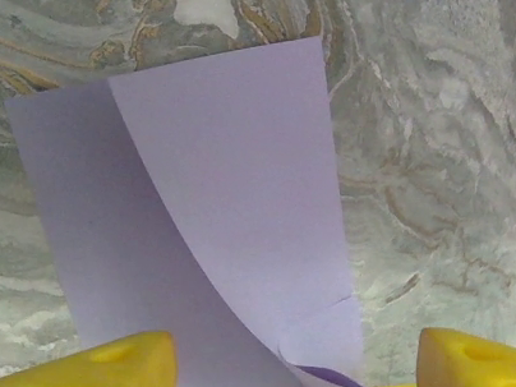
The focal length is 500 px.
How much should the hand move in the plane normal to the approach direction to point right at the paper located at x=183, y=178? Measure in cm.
left by 3.2 centimetres, up by 0.6 centimetres
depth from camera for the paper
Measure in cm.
about 14.6 centimetres
